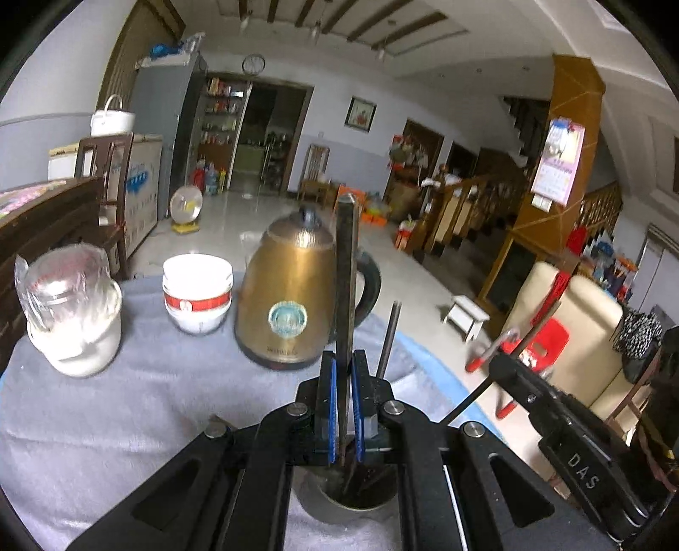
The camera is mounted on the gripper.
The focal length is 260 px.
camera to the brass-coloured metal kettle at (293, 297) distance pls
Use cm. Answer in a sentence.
Seen from the camera, the brass-coloured metal kettle at (293, 297) lies at a depth of 33.3 cm.
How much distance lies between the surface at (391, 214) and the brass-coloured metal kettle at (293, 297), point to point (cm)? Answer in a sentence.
The real-world distance between the surface at (391, 214) and the brass-coloured metal kettle at (293, 297) is approximately 464.7 cm.
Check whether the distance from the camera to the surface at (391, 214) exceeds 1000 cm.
No
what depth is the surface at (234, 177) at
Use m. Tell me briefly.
The surface at (234, 177) sits 4.026 m from the camera.
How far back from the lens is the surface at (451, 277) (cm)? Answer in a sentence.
From the viewpoint of this photo, the surface at (451, 277) is 261.1 cm away.
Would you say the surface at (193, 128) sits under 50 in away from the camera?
No
